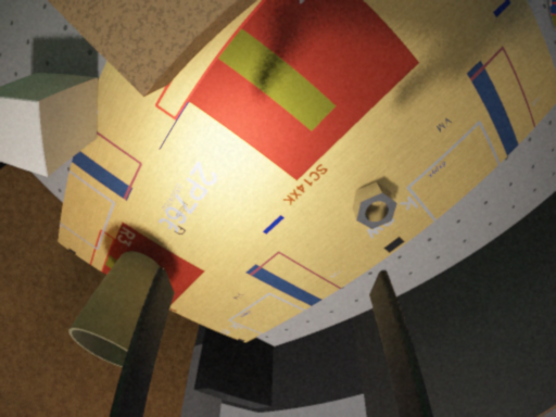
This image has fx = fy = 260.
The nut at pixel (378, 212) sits twenty-two centimetres from the camera.
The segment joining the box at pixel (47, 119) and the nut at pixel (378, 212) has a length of twenty-six centimetres.
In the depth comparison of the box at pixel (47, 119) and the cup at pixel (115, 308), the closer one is the box.
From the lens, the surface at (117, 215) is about twenty-three centimetres away.
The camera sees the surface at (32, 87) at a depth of eleven centimetres.
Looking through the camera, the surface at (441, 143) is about eighteen centimetres away.
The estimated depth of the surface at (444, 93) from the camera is sixteen centimetres.
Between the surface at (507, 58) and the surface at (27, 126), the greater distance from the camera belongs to the surface at (507, 58).
